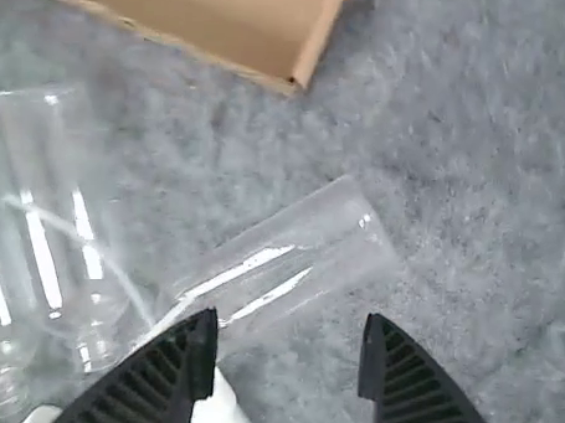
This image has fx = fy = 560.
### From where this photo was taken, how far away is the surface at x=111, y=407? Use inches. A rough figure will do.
The camera is 4in from the surface at x=111, y=407.

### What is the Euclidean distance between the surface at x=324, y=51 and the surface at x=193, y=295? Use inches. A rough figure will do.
~5in

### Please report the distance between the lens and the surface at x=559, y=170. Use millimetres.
251mm from the camera.

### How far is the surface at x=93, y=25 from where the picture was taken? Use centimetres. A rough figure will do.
Approximately 24cm.

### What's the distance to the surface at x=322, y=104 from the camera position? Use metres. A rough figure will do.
Maybe 0.25m.

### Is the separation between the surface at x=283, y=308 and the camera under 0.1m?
no

